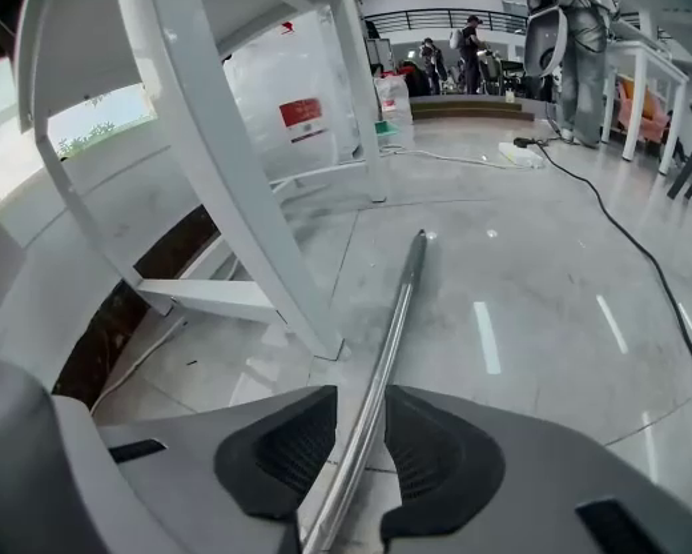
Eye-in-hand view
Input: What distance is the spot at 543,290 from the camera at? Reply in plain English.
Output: Seen from the camera, the spot at 543,290 lies at a depth of 0.160 meters.
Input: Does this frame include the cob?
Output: nope
